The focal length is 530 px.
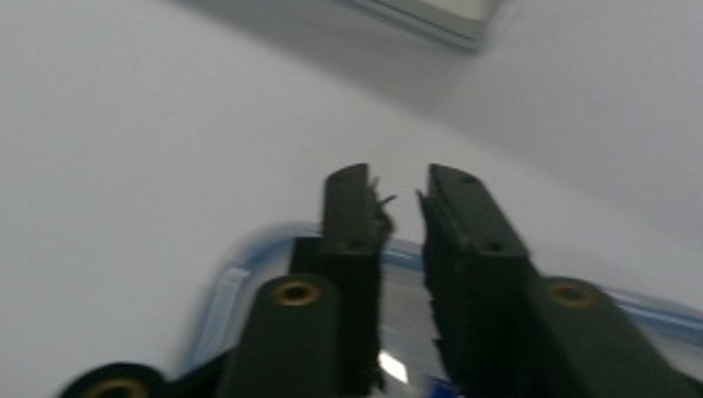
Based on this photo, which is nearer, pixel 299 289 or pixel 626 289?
pixel 299 289

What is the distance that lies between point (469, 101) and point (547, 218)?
2.19 inches

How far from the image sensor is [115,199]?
0.620 feet

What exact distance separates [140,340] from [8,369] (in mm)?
39

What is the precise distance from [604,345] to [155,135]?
0.592 feet

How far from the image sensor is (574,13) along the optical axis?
0.752 feet

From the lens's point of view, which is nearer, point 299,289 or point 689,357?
point 299,289

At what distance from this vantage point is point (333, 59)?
219 mm

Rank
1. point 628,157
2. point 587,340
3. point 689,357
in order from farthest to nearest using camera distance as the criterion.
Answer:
1. point 628,157
2. point 689,357
3. point 587,340

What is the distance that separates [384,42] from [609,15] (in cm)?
10.0

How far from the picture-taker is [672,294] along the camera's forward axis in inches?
6.66

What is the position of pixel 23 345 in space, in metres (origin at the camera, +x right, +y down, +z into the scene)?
(-0.102, 0.045, 0.165)

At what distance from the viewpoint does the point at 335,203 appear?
9.3cm

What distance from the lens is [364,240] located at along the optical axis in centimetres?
8.2

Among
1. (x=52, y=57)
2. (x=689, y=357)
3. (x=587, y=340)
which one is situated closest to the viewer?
(x=587, y=340)

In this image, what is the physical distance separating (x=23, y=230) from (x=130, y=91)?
0.218 ft

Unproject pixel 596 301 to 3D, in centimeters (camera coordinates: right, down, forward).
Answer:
(3.2, 1.3, 7.0)

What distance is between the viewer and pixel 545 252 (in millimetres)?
176

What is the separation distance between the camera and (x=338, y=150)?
0.198 m

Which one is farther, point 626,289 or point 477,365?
point 626,289

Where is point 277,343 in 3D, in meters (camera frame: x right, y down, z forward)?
(-0.009, 0.017, 0.063)

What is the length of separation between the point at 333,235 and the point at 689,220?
154 millimetres

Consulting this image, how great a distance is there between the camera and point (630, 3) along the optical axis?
231mm
